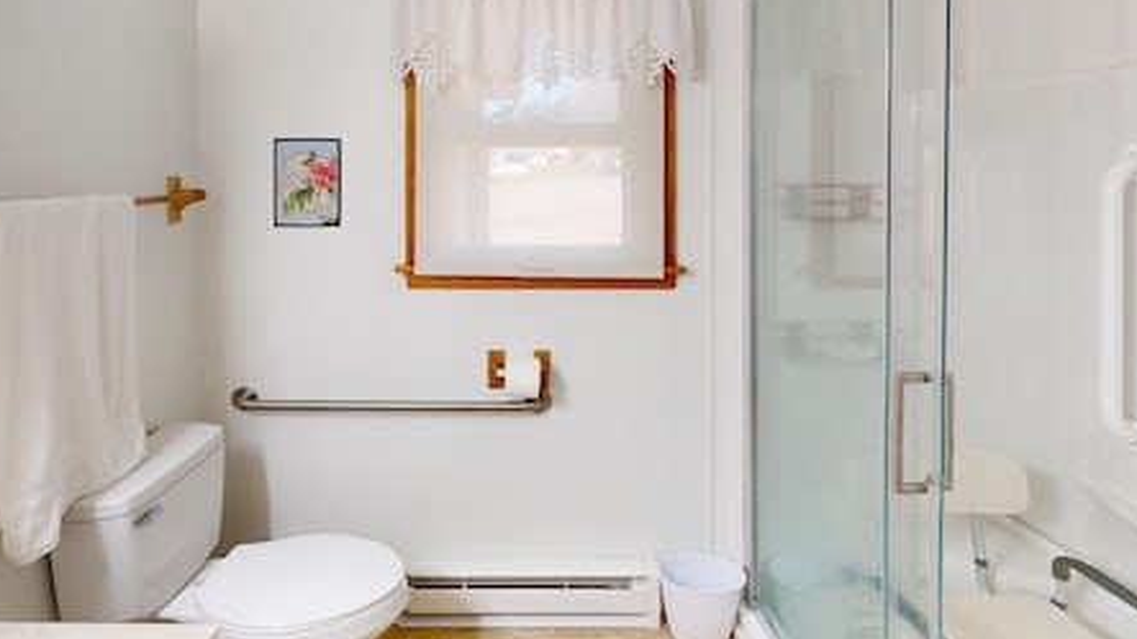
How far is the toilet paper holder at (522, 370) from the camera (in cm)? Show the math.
Edge pixels: (485, 373), (551, 373)
Actual size ≈ 19.9 cm
Size in the image = 551 − 485 = 66 px
Focal length ≈ 820 px
Distance = focal length × actual size / size in the image = 820 × 19.9 / 66 = 247.2 cm
